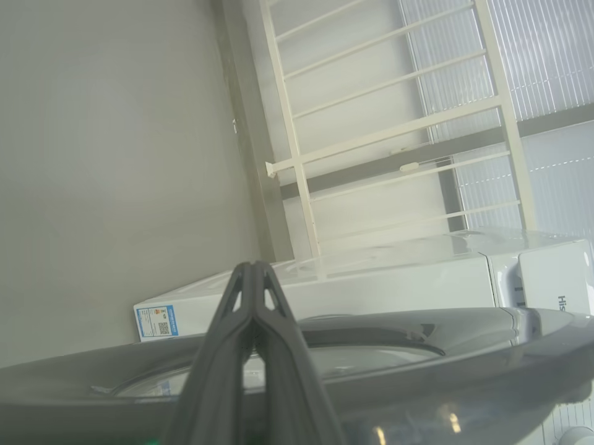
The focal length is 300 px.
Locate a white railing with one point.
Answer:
(391, 133)

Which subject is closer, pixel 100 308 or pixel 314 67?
pixel 100 308

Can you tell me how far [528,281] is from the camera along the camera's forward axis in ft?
1.394

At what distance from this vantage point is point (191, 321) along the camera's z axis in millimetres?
559

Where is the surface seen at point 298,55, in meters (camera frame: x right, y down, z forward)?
(0.008, -0.638, 1.126)

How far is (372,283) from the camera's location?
18.13 inches

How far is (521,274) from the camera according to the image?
426mm

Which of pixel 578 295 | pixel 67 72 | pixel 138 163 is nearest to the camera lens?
pixel 578 295

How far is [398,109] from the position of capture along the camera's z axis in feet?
3.504

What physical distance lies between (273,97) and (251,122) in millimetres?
133

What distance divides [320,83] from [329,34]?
177 millimetres

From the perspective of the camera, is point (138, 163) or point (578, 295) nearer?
point (578, 295)

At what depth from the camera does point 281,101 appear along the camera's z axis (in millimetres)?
1150

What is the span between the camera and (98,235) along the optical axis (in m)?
0.593

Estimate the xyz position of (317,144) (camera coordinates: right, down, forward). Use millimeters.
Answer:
(78, -294, 1136)

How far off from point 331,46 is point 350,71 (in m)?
0.123

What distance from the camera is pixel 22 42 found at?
0.484 metres

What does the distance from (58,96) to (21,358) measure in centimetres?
49.7
